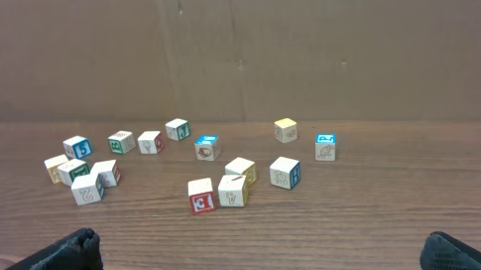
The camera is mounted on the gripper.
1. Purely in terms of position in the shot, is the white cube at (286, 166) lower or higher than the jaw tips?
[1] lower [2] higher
2
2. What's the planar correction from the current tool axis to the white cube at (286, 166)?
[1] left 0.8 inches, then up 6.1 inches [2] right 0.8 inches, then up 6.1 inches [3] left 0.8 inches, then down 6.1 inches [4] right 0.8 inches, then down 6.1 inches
4
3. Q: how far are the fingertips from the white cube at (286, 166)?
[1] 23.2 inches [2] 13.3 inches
2
